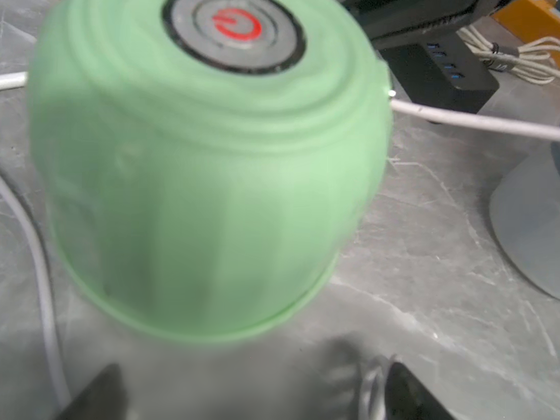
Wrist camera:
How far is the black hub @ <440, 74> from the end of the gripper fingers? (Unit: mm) 231
